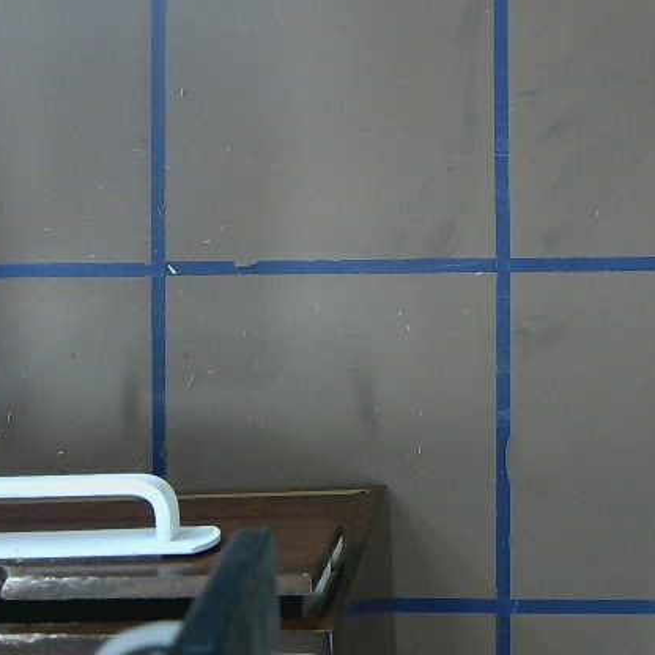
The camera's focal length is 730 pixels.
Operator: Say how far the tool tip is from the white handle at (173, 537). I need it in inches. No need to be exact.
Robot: 11
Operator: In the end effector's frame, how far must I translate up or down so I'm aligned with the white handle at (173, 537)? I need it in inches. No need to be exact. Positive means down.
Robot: 4
